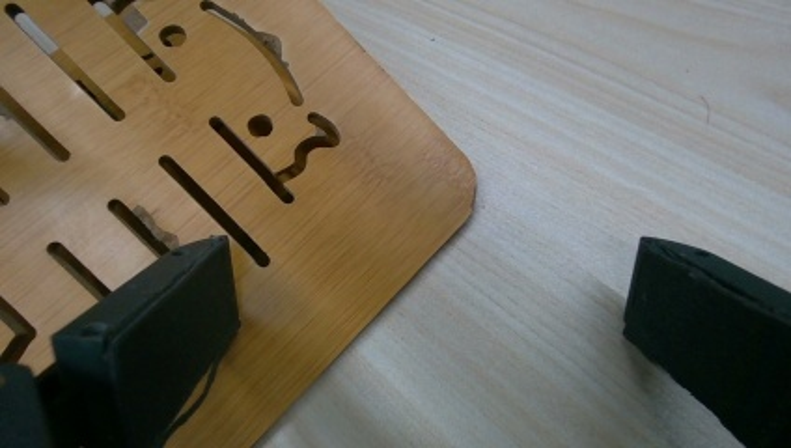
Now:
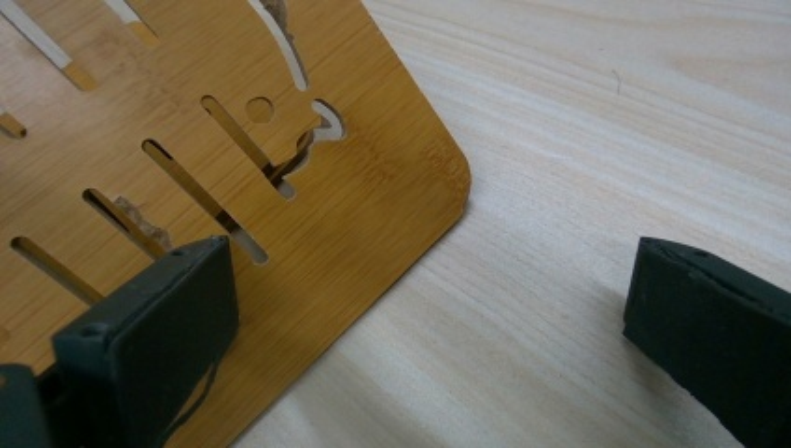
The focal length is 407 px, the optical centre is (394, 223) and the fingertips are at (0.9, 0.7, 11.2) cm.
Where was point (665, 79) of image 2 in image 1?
[760, 112]
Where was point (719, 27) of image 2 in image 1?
out of view
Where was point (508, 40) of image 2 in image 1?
[582, 50]
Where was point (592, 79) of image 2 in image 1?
[678, 104]
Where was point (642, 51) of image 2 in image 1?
[735, 77]
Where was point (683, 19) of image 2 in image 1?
[783, 45]
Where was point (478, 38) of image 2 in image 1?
[549, 44]
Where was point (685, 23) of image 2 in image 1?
[785, 50]
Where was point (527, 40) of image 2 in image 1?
[603, 52]
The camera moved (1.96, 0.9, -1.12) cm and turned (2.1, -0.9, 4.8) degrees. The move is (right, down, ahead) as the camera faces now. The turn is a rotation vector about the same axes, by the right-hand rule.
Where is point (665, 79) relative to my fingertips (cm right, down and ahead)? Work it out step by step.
In image 1: (760, 112)
Lens distortion: small
Without the rotation = (760, 112) rotated by (-2.1, 0.9, -4.8) degrees = (758, 96)
Shift in x = 758 − 665 = 93 px
Pixels from centre = 758 − 394 = 364 px
Depth = (focal length × move right − pixels from centre × move ahead) / shift = (407 × 1.96 − 364 × (-1.12)) / 93 = (797.72 − (-407.68)) / 93 = 1205.4 / 93 = 13.0 cm
Right of the camera = (x − centre x) × depth / focal length = (665 − 394) × 13.0 / 407 = 8.7 cm
Down from the camera = (y − centre y) × depth / focal length = (79 − 223) × 13.0 / 407 = -4.6 cm
From the fingertips = (right, down, depth) − fingertips = (8.7, -4.6, 13.0) − (0.9, 0.7, 11.2) = (7.8, -5.3, 1.8) cm
Between the fingers? no
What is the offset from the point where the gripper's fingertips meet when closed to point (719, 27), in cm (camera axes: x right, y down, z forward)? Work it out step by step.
In image 1: out of view, so can't triangulate
Estimated depth ≈ 13.5 cm
Right of the camera ≈ 10.9 cm
Down from the camera ≈ -6.6 cm
From the fingertips = (right, down, depth) − fingertips = (10.9, -6.6, 13.5) − (0.9, 0.7, 11.2) = (10.0, -7.3, 2.3) cm
Between the fingers? no
